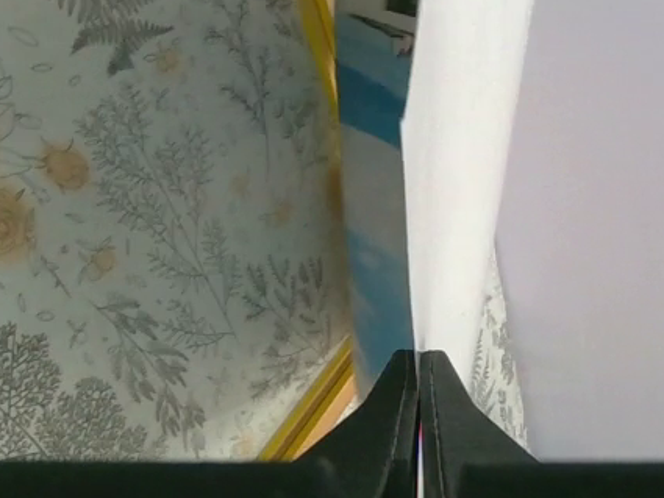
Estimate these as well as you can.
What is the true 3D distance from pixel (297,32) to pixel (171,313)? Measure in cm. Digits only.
20.0

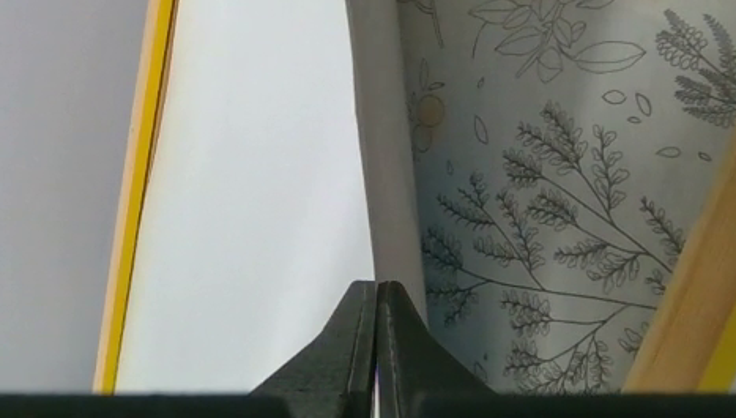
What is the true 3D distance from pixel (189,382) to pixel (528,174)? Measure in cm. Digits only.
25.9

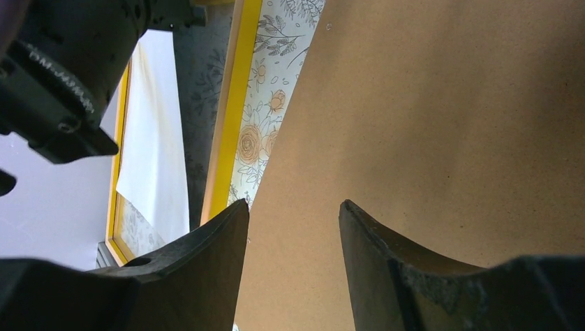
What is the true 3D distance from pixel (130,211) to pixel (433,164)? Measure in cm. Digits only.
51.7

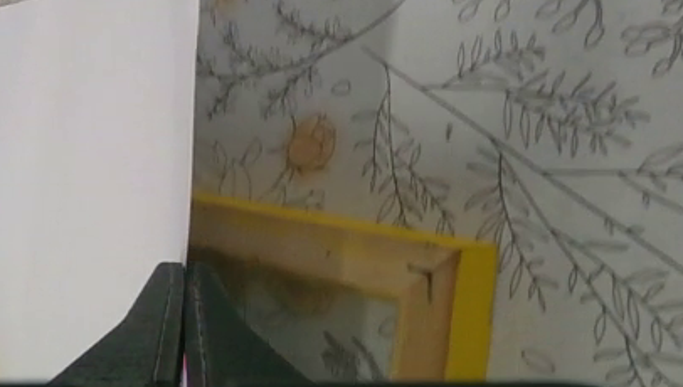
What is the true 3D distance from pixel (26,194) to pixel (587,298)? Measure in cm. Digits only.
19.4

